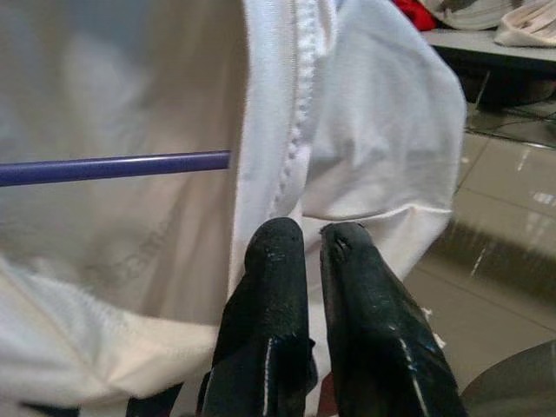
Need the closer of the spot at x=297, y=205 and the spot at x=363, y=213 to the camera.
the spot at x=297, y=205
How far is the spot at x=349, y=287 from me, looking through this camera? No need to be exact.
roughly 0.07 m
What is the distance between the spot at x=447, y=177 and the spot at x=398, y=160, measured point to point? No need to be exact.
roughly 0.04 m
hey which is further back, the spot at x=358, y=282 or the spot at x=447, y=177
the spot at x=447, y=177
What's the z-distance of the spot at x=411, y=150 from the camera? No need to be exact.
roughly 0.19 m
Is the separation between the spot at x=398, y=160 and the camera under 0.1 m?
no
